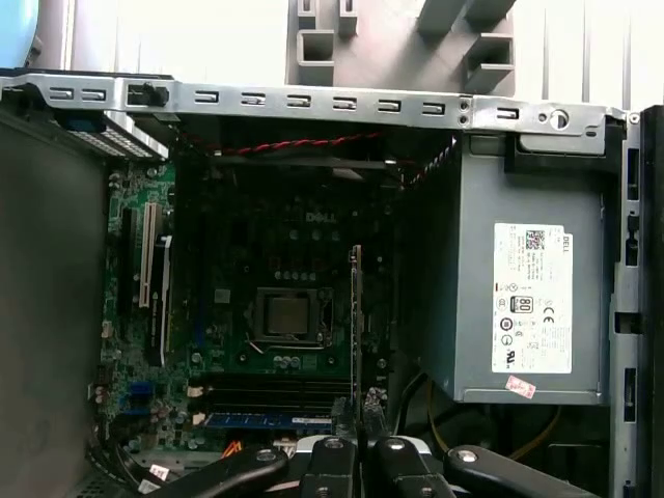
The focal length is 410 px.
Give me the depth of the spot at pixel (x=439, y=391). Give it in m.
0.364 metres

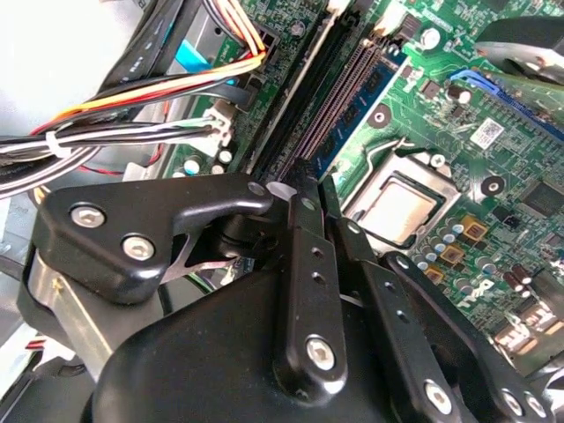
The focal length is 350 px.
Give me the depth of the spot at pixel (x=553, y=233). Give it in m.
0.198 metres

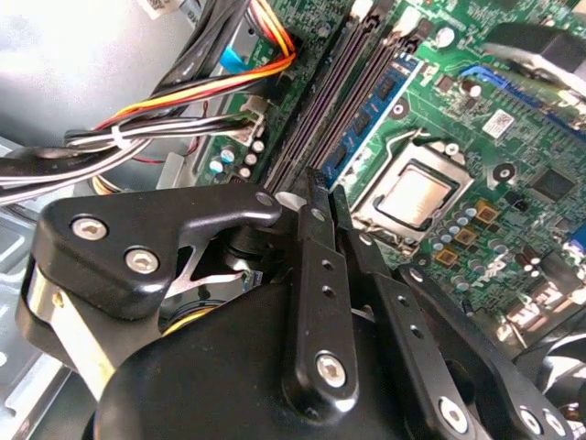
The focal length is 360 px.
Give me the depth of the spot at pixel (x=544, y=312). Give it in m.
0.249 metres

